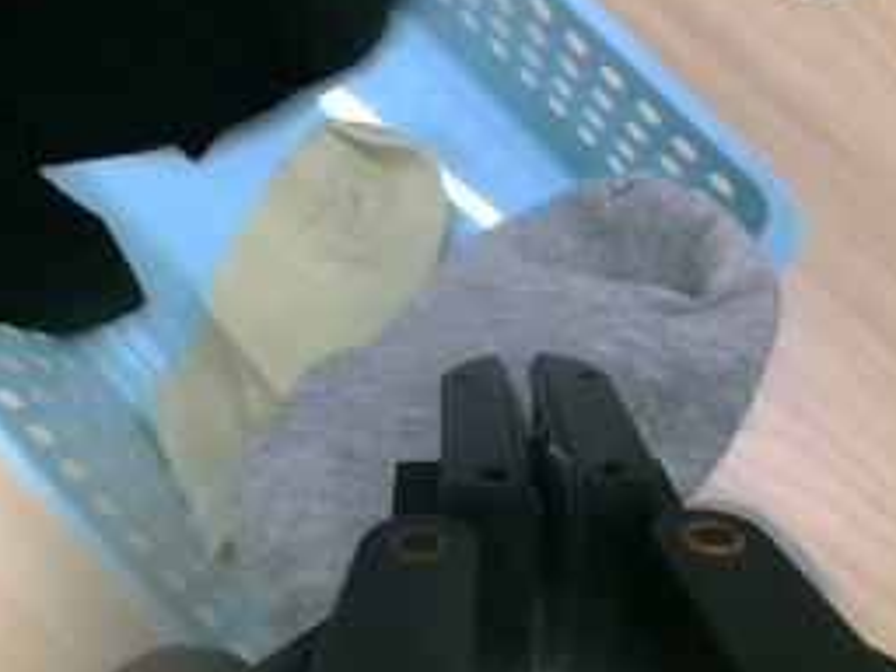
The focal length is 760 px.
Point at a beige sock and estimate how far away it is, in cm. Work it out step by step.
Position in the image: (334, 243)
Edge pixels: (172, 464), (408, 142)
Apparent size = √((408 − 172)² + (464 − 142)²) = 399 px
True size ≈ 14.5 cm
Depth = focal length × true size ÷ apparent size = 760 × 14.5 ÷ 399 = 27.6 cm
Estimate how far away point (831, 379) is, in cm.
28.5
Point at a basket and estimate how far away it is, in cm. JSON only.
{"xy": [505, 71], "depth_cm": 28.2}
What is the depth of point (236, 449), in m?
0.277
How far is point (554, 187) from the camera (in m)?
0.291
